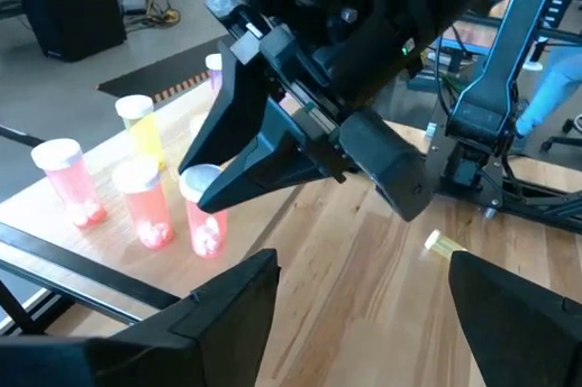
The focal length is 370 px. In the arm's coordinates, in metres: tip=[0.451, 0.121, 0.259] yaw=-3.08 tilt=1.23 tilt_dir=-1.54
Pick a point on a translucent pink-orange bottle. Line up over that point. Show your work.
Translucent pink-orange bottle: pixel (207, 224)
Spot straight below the gripper: below the image
Offset right in the image ≈ -0.090 m
Offset up in the image ≈ 0.105 m
Image right, in the arm's axes = (cos(yaw), sin(yaw)) = (cos(-3.08), sin(-3.08)) = (-0.998, -0.062)
Image up, in the arm's axes = (-sin(yaw), cos(yaw)) = (0.062, -0.998)
Move = offset right × image right + offset up × image up = -0.090 × (-0.998, -0.062) + 0.105 × (0.062, -0.998) = (0.096, -0.099) m
Goal = tip + move = (0.451, 0.121) + (0.096, -0.099) = (0.547, 0.022) m
Length of the move = √(0.096² + (-0.099)²) = 0.138 m
Lined up before the move (within 0.02 m)? 0.138 ≥ 0.02, so no
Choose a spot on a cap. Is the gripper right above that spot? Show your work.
Cap: pixel (199, 174)
Spot straight below the gripper: below the image
Offset right in the image ≈ -0.087 m
Offset up in the image ≈ 0.101 m
Image right, in the arm's axes = (cos(yaw), sin(yaw)) = (cos(-3.08), sin(-3.08)) = (-0.998, -0.062)
Image up, in the arm's axes = (-sin(yaw), cos(yaw)) = (0.062, -0.998)
Move = offset right × image right + offset up × image up = -0.087 × (-0.998, -0.062) + 0.101 × (0.062, -0.998) = (0.093, -0.095) m
Goal = tip + move = (0.451, 0.121) + (0.093, -0.095) = (0.544, 0.026) m
Length of the move = √(0.093² + (-0.095)²) = 0.133 m
Lined up (within 0.02 m)? 0.133 ≥ 0.02, so no
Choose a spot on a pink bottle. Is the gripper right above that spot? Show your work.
Pink bottle: pixel (57, 155)
Spot straight below the gripper: below the image
Offset right in the image ≈ -0.191 m
Offset up in the image ≈ 0.131 m
Image right, in the arm's axes = (cos(yaw), sin(yaw)) = (cos(-3.08), sin(-3.08)) = (-0.998, -0.062)
Image up, in the arm's axes = (-sin(yaw), cos(yaw)) = (0.062, -0.998)
Move = offset right × image right + offset up × image up = -0.191 × (-0.998, -0.062) + 0.131 × (0.062, -0.998) = (0.199, -0.119) m
Goal = tip + move = (0.451, 0.121) + (0.199, -0.119) = (0.650, 0.002) m
Length of the move = √(0.199² + (-0.119)²) = 0.232 m
Lined up (within 0.02 m)? 0.232 ≥ 0.02, so no
